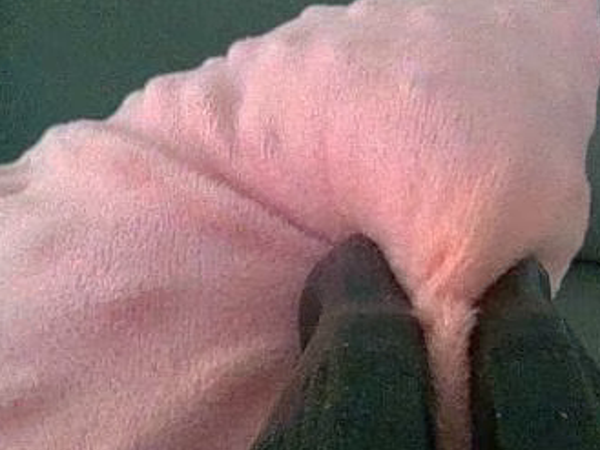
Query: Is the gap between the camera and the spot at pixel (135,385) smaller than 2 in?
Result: No
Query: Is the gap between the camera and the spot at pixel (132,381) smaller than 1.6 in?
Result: No
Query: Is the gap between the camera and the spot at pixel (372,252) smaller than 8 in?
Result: Yes
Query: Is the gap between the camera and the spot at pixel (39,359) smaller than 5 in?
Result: Yes
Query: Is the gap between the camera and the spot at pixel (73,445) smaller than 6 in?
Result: Yes
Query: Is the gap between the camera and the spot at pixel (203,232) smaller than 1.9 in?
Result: No
